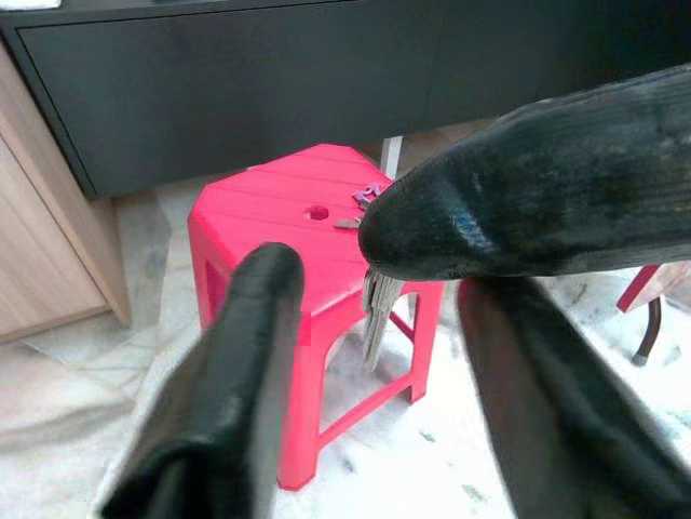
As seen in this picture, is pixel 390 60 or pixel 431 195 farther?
pixel 390 60

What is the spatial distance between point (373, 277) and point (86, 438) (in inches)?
36.62

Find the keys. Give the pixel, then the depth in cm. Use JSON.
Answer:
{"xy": [376, 309], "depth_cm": 11.6}

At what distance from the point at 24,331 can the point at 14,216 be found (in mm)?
280

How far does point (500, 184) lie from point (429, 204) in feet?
0.039

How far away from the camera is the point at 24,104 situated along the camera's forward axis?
671 mm

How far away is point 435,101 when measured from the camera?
1087 millimetres

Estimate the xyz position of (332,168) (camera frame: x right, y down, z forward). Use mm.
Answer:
(-27, -130, 646)

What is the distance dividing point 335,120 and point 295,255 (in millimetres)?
935

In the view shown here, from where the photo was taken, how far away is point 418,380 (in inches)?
31.68

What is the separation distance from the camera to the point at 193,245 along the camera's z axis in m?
0.616

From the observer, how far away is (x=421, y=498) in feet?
2.516

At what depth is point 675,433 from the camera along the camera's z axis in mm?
866

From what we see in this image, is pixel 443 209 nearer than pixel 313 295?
Yes

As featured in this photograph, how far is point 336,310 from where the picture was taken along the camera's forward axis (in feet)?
1.622

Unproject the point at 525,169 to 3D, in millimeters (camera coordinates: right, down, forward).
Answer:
(25, -13, 63)

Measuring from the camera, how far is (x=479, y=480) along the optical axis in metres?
0.790
